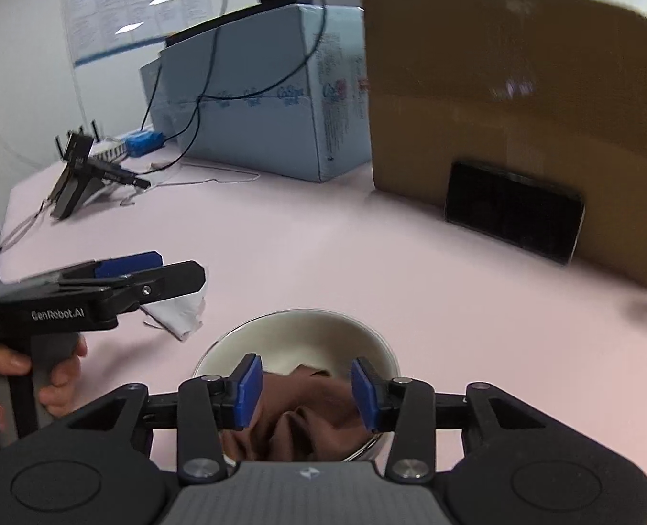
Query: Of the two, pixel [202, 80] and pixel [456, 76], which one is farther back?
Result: Pixel [202, 80]
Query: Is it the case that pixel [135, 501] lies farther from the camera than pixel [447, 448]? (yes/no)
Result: No
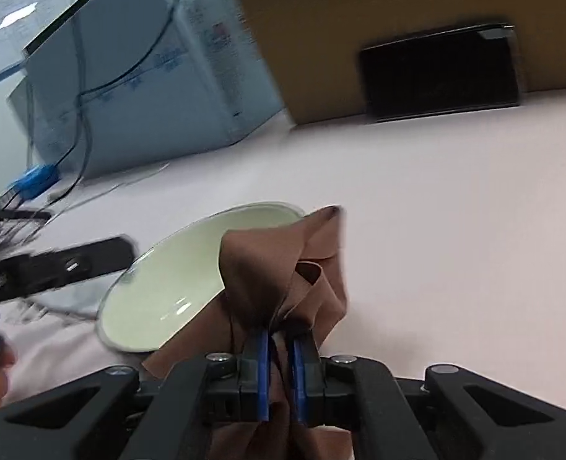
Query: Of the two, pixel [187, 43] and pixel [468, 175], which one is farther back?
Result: Pixel [187, 43]
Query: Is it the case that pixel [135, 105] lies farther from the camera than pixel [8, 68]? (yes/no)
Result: No
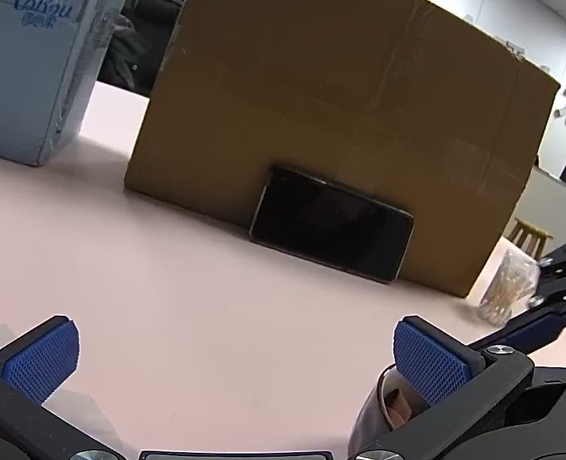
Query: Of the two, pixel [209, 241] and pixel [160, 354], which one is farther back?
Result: Pixel [209, 241]
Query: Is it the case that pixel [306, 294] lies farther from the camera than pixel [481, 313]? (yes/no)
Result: No
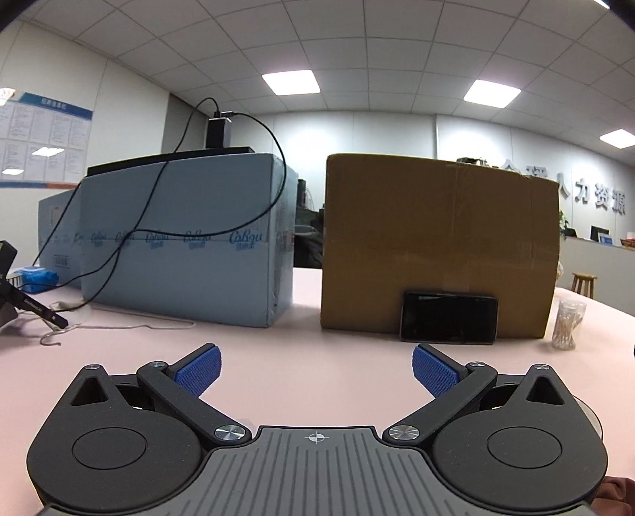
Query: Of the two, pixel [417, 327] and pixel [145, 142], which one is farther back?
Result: Pixel [145, 142]
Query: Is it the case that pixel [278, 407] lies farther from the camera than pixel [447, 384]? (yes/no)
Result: Yes
